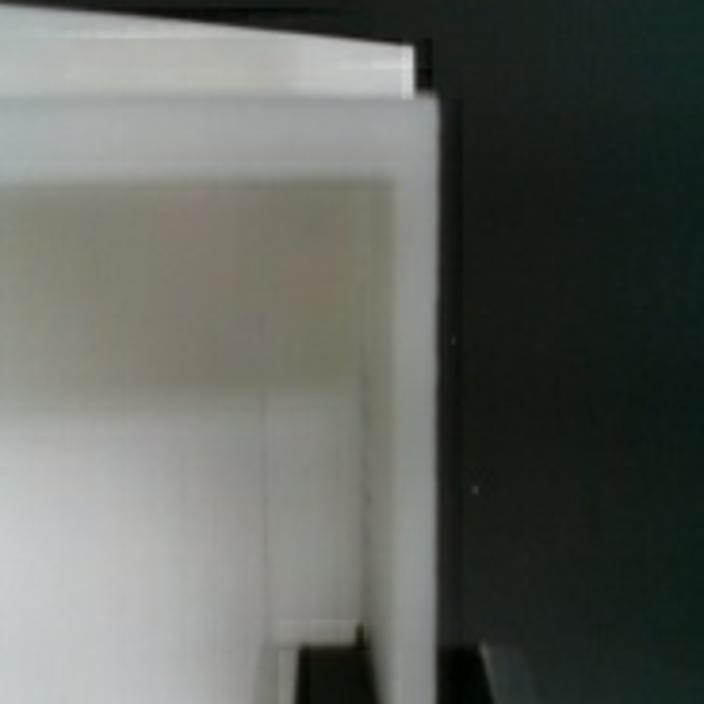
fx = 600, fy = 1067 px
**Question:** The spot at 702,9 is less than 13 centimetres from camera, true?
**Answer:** No

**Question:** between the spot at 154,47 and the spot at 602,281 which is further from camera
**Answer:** That would be the spot at 602,281.

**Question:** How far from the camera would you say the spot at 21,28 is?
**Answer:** 14 centimetres from the camera.

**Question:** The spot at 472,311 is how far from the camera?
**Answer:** Somewhere near 20 centimetres.

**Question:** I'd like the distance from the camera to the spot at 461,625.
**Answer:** It's 20 centimetres away.

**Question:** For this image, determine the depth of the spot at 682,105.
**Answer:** Its depth is about 21 centimetres.

